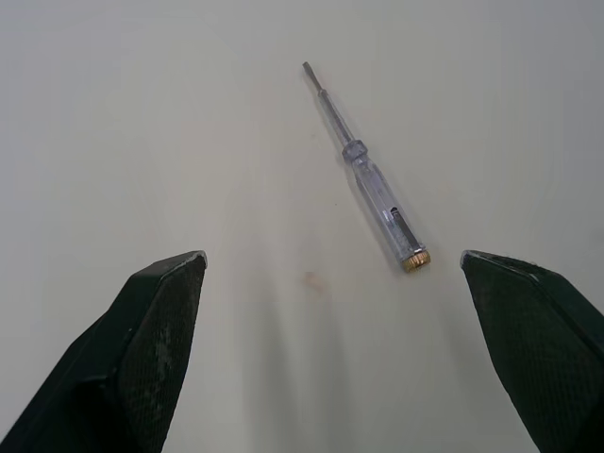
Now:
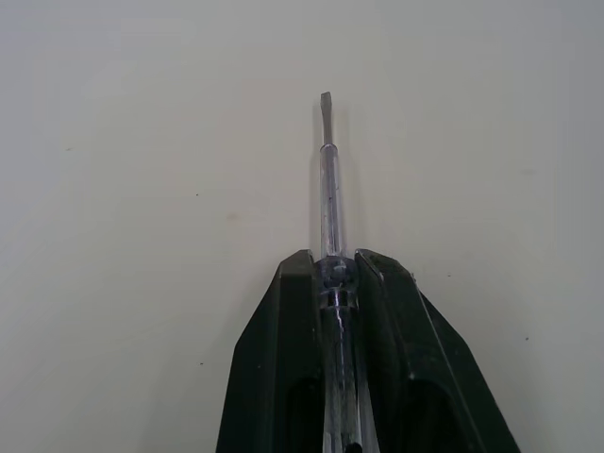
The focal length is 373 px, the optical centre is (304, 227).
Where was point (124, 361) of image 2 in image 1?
[290, 224]
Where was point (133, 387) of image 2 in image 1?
[301, 232]
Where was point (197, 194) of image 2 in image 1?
[281, 139]
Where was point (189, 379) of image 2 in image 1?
[326, 219]
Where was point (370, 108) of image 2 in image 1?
[350, 61]
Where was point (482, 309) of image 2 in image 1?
[446, 142]
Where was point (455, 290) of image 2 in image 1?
[430, 138]
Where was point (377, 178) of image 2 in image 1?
[371, 98]
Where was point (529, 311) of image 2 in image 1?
[467, 135]
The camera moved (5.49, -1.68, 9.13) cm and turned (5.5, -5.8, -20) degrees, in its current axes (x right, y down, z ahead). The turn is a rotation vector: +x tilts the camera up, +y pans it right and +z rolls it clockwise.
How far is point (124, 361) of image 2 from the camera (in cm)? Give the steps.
Match in image 1: (290, 224)
Lens distortion: small
Without the rotation = (290, 224) rotated by (-5.5, 5.8, 20) degrees = (323, 261)
Shift in x = 323 - 124 = 199 px
Pixels from centre = 323 - 304 = 19 px
Depth = (focal length * move right - pixels from centre * move ahead) / shift = (373 * 5.49 - 19 * 9.13) / 199 = (2047.77 - 173.47) / 199 = 1874.3 / 199 = 9.4 cm
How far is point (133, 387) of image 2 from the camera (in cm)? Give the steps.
Match in image 1: (301, 232)
Lens distortion: small
Without the rotation = (301, 232) rotated by (-5.5, 5.8, 20) degrees = (330, 273)
Shift in x = 330 - 133 = 197 px
Pixels from centre = 330 - 304 = 26 px
Depth = (focal length * move right - pixels from centre * move ahead) / shift = (373 * 5.49 - 26 * 9.13) / 197 = (2047.77 - 237.38) / 197 = 1810.39 / 197 = 9.2 cm
